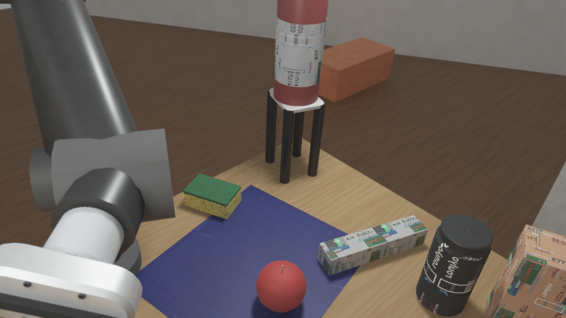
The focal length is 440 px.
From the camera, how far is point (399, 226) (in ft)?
2.507

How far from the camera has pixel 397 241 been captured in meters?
0.741

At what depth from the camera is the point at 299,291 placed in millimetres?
624

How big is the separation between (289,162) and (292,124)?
89mm

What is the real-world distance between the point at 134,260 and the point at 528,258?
1.816 ft

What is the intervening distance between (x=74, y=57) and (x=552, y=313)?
64.3 centimetres

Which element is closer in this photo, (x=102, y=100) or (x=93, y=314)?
(x=93, y=314)

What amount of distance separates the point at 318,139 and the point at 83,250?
616mm

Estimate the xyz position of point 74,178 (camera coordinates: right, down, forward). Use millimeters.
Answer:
(-176, 16, 369)

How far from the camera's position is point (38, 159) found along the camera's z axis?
550 millimetres

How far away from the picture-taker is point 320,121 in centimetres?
85.2

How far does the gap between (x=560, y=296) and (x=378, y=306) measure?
0.244m

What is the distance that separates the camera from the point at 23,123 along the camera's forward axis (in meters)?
2.560

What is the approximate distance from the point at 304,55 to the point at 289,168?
0.238 m

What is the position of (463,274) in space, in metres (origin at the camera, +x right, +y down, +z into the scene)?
(0.248, 0.159, 0.600)

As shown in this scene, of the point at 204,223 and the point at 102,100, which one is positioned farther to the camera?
the point at 204,223

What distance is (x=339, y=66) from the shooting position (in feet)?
9.440

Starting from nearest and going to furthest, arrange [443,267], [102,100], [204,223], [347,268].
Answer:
[102,100] → [443,267] → [347,268] → [204,223]

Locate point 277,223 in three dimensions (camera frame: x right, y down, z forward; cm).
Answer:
(-1.0, 12.0, 80.8)

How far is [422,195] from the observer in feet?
7.231

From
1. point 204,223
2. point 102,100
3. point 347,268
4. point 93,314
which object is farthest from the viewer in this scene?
point 204,223

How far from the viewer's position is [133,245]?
2.297 ft
